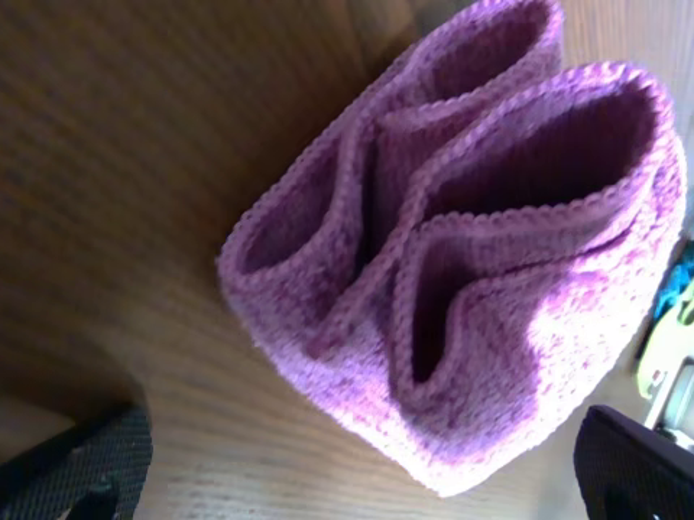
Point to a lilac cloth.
(470, 275)
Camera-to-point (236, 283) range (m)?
It's roughly 0.091 m from the lens.
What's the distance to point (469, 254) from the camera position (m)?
Roughly 0.090 m from the viewpoint.
